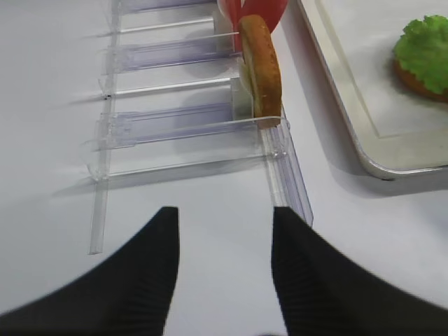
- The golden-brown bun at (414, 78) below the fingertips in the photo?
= no
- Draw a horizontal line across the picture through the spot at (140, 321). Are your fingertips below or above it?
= above
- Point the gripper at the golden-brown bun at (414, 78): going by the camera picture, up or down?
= up
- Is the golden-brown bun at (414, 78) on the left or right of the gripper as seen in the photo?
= right
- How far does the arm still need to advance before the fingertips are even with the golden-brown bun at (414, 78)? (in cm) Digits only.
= 21.1
